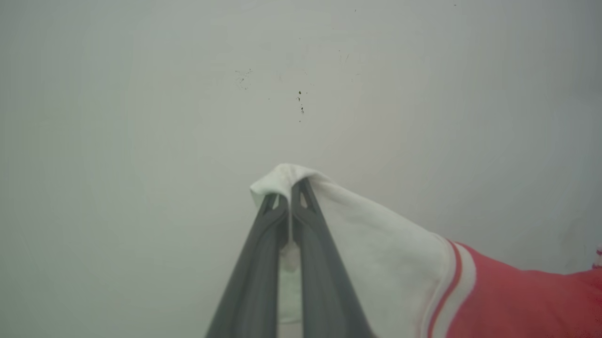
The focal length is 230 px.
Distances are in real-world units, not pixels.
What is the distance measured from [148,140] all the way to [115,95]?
0.087m

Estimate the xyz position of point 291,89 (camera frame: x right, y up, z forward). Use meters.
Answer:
(-0.013, 0.132, 0.423)

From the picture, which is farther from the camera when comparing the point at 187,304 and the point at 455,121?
the point at 455,121

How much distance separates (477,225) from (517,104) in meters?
0.273

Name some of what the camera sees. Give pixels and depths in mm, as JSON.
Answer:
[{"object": "pale wall", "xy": [140, 94], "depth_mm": 377}]

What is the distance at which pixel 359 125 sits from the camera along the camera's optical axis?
0.451m

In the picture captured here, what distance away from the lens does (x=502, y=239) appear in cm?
45.1

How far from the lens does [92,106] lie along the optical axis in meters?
0.364

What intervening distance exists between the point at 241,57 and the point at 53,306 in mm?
533

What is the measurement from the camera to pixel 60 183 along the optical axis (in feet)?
1.189

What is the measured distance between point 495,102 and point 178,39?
0.623m

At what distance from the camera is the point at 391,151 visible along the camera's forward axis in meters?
0.438

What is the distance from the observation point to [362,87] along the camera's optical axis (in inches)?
17.47

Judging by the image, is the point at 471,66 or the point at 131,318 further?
the point at 471,66

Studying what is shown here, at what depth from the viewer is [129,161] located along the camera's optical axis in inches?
15.24

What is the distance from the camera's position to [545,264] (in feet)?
1.555

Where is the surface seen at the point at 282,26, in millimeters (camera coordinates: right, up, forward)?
(-29, 238, 403)
